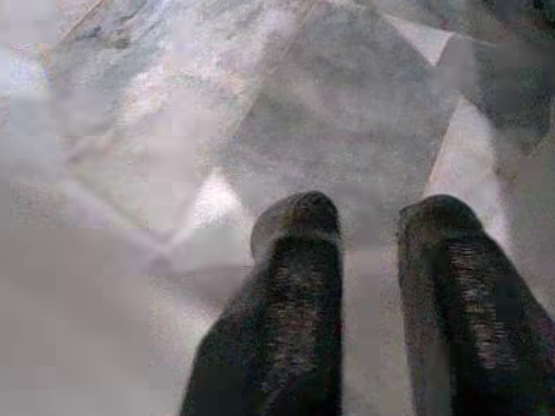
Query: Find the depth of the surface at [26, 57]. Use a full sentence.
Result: The surface at [26, 57] lies at roughly 90.6cm from the camera.
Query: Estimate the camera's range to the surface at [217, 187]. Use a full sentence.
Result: From the lens, the surface at [217, 187] is about 84.9cm away.
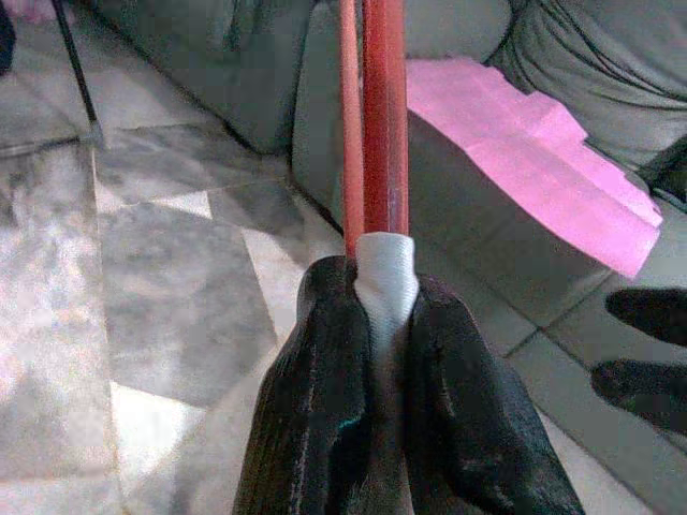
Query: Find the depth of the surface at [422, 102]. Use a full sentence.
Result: The surface at [422, 102] lies at roughly 75.6cm from the camera.
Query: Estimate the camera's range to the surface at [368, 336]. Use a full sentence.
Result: From the lens, the surface at [368, 336] is about 7.1cm away.
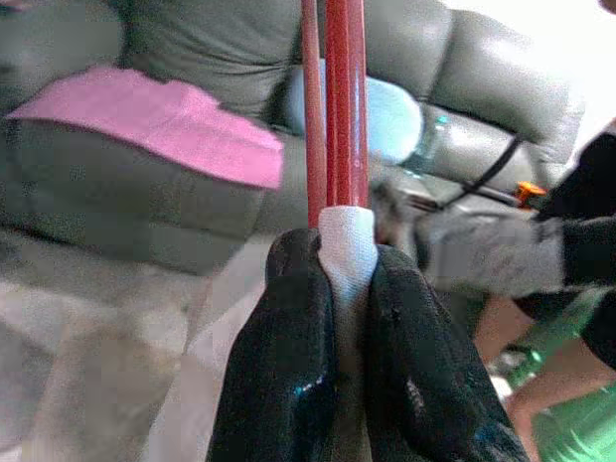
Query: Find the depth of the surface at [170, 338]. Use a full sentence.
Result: The surface at [170, 338] lies at roughly 100.2cm from the camera.
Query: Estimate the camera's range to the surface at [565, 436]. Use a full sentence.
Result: From the lens, the surface at [565, 436] is about 104.8cm away.
